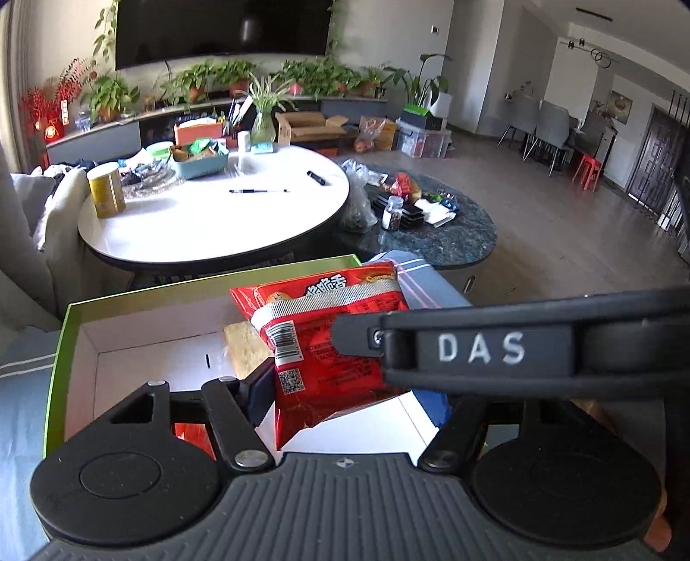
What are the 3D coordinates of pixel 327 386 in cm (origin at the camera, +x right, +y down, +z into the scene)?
(-0.7, 4.0, 13.0)

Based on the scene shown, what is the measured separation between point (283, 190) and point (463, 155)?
2785mm

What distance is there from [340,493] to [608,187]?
6.11 m

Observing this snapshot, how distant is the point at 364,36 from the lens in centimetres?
215.0

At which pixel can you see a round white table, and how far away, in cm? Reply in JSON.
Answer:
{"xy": [215, 220], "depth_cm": 63.7}

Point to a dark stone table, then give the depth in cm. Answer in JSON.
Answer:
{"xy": [453, 233], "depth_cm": 89.4}

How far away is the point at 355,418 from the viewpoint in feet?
0.82

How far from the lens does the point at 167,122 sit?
166.5 centimetres

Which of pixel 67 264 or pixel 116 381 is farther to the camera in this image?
pixel 67 264

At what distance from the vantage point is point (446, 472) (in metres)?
0.06

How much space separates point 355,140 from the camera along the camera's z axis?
7.777ft

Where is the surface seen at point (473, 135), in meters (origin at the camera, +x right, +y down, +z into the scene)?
(1.733, -2.076, 3.773)

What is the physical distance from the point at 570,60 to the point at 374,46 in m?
3.78

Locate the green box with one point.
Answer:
(64,345)

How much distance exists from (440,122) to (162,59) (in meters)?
2.21

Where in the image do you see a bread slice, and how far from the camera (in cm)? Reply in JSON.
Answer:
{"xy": [243, 349], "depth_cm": 25.7}

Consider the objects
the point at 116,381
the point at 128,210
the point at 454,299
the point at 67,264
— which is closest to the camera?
the point at 116,381

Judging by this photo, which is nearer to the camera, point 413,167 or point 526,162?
point 413,167

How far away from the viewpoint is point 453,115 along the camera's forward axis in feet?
12.24

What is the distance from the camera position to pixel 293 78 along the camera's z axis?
2.03m

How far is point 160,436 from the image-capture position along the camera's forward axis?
0.06 metres
